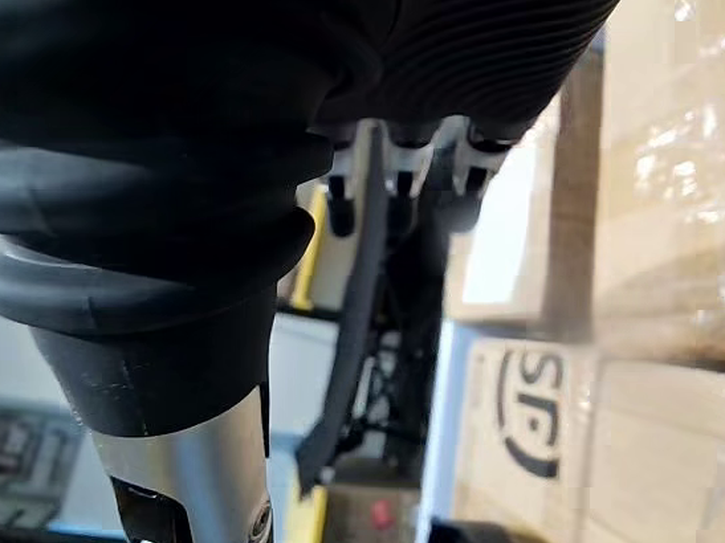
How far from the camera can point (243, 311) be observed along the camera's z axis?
0.069m

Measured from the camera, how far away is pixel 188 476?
8.0 centimetres

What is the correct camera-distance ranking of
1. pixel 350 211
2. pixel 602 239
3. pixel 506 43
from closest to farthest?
pixel 506 43 < pixel 350 211 < pixel 602 239

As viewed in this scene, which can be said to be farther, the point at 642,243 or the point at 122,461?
the point at 642,243

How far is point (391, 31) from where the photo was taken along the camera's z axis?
2.47 inches

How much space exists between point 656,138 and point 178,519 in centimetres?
23.5

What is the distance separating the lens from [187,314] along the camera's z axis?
0.196ft

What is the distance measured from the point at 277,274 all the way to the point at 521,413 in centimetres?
24.0

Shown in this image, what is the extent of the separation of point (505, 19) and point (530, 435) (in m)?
0.239

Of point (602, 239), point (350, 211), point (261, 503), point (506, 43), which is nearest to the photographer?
point (506, 43)

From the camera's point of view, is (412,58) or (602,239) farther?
(602,239)

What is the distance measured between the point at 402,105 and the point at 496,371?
0.812 feet

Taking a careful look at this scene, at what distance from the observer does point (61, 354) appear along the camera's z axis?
0.063 meters

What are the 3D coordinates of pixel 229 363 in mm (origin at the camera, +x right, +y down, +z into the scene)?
(-24, 17, 73)

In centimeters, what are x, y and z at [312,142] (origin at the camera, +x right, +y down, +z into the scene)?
(-0.8, -2.1, 6.5)

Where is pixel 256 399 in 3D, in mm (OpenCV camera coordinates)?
(-22, 27, 84)

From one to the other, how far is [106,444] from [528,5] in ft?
0.346

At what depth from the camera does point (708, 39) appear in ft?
0.558

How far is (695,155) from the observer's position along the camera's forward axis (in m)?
0.172

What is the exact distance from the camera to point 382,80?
0.081 m

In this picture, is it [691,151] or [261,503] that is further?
[691,151]

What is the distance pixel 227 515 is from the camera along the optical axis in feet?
0.293
